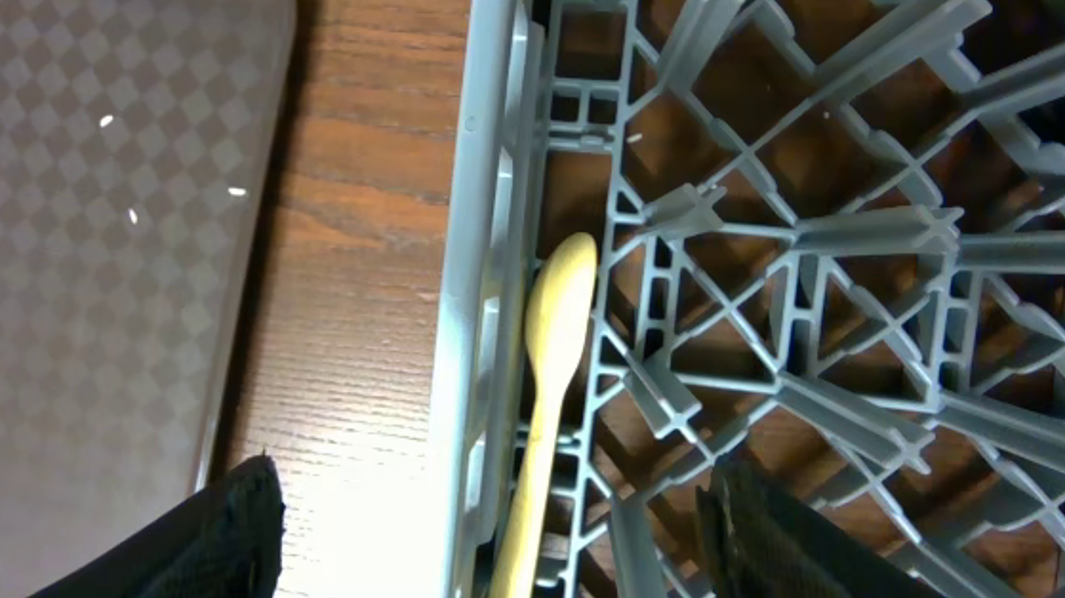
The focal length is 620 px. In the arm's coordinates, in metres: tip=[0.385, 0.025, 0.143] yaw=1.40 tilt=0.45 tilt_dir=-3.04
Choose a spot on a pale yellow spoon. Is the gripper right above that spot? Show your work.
Pale yellow spoon: pixel (559, 303)
Spot straight below the gripper: (530, 385)
Error right in the image ≈ 0.010 m
Error up in the image ≈ 0.029 m
Image right, in the arm's axes = (cos(yaw), sin(yaw)) = (cos(1.40), sin(1.40)) = (0.170, 0.985)
Image up, in the arm's axes = (-sin(yaw), cos(yaw)) = (-0.985, 0.170)
Move = error right * image right + error up * image up = 0.010 * (0.170, 0.985) + 0.029 * (-0.985, 0.170) = (-0.027, 0.015) m
Goal = tip + move = (0.385, 0.025) + (-0.027, 0.015) = (0.358, 0.040) m
Length of the move = sqrt((-0.027)^2 + 0.015^2) = 0.031 m
Lined up (within 0.02 m)? 0.031 >= 0.02, so no
